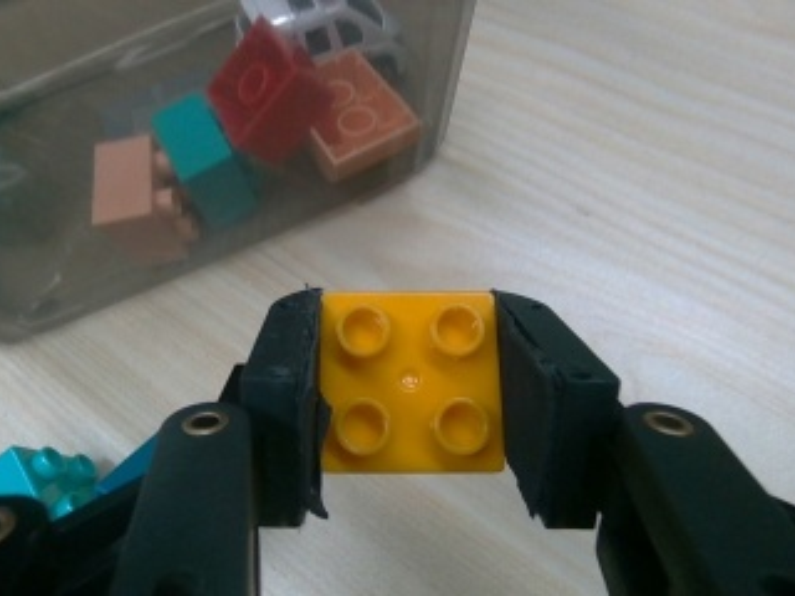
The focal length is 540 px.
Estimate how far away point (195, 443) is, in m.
0.06
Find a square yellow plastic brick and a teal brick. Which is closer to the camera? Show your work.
Square yellow plastic brick: pixel (408, 351), depth ≈ 9.4 cm
Teal brick: pixel (212, 172), depth ≈ 15.0 cm
Compare the depths: 9.4 < 15.0
Closer to the camera: square yellow plastic brick
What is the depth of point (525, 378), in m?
0.08
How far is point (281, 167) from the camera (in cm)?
16.3
